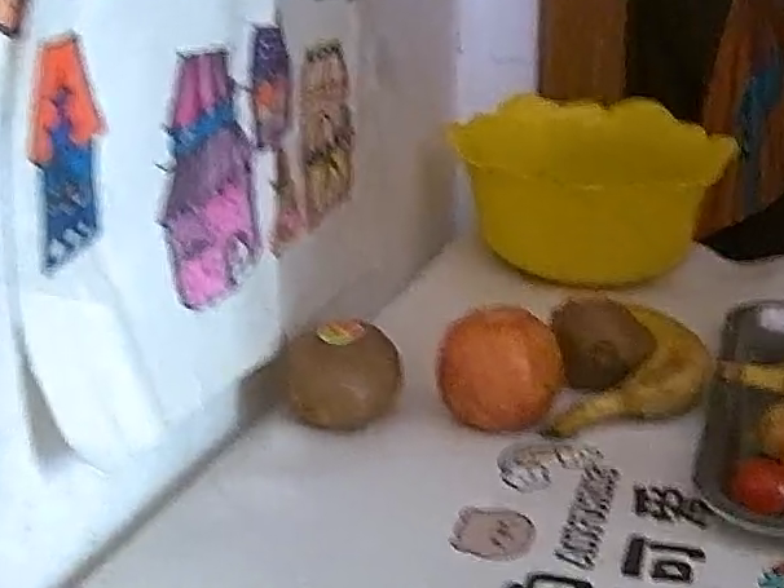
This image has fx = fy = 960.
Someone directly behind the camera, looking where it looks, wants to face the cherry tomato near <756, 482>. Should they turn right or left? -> Right.
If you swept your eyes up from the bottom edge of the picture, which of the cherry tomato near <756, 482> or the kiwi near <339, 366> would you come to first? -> The cherry tomato.
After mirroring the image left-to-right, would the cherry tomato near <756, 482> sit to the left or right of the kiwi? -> Left.
